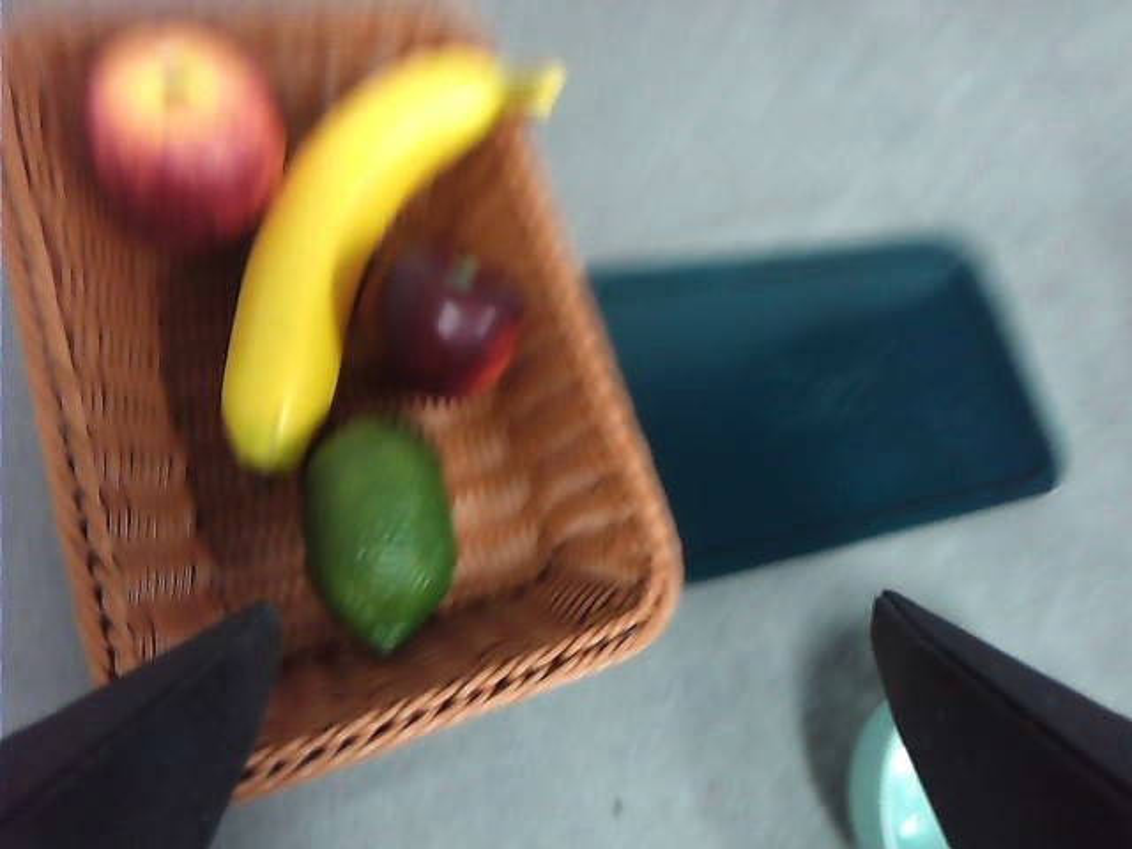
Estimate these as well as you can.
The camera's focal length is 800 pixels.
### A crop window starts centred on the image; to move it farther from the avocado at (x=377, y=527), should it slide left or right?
right

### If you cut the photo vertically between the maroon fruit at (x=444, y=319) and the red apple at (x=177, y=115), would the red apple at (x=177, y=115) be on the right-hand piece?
no

